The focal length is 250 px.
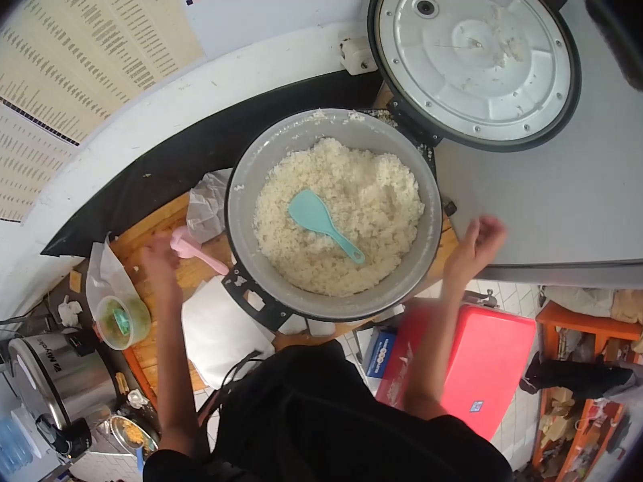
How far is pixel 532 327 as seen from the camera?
45.5cm

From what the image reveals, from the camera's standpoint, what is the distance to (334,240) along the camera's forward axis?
50.4 centimetres

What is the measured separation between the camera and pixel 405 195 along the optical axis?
43.2 centimetres

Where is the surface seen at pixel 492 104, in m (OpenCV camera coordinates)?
(0.289, -0.230, 0.291)

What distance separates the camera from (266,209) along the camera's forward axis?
1.663 feet

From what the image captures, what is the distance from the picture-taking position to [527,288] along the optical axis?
5.260ft

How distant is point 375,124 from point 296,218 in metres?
0.25

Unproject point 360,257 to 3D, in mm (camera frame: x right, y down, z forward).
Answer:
(80, 34, 500)

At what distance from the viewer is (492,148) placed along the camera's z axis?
1.150 ft

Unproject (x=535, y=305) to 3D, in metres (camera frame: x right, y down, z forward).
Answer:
(1.903, 0.537, 1.510)

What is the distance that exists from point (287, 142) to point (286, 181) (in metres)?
0.09

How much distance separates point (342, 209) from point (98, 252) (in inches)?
30.95

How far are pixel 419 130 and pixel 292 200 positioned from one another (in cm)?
29.4

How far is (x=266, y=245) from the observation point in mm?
516

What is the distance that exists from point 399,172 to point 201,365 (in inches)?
29.50

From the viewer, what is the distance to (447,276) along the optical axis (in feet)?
1.15

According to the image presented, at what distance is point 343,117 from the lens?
0.41 m
